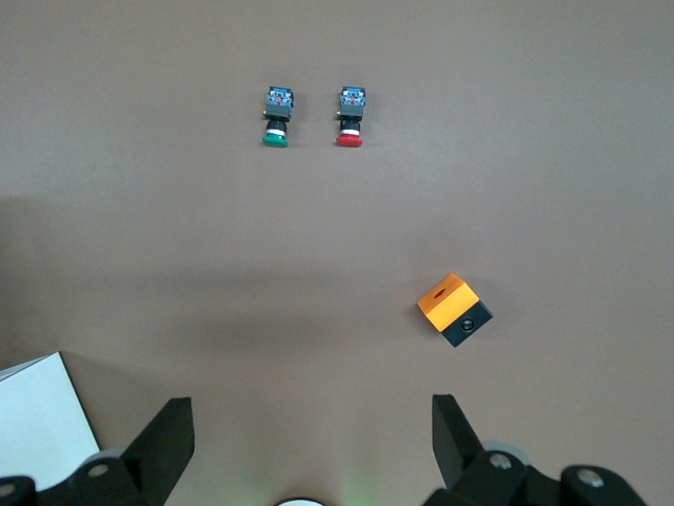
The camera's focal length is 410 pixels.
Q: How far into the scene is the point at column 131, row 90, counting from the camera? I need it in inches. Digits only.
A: 23.9
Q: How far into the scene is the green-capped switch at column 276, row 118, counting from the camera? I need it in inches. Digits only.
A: 23.3
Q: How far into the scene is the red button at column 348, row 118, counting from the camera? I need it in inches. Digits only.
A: 23.2
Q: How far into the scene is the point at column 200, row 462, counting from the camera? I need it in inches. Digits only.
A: 27.2
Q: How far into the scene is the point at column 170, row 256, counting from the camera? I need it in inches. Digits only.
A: 25.3
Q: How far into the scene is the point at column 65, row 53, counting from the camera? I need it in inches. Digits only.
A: 23.6
